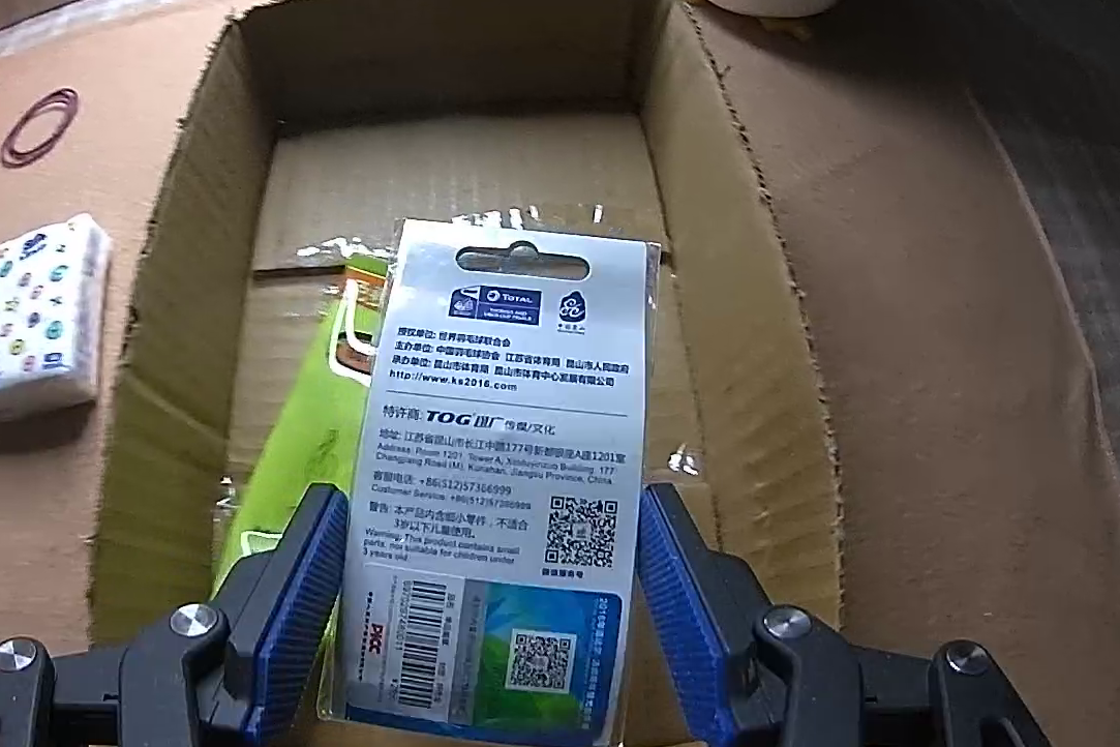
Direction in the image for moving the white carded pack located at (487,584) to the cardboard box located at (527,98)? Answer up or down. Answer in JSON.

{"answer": "up"}

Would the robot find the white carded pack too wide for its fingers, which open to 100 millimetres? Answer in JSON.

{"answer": false}

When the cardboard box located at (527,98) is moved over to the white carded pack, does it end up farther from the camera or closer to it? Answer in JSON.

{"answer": "closer"}

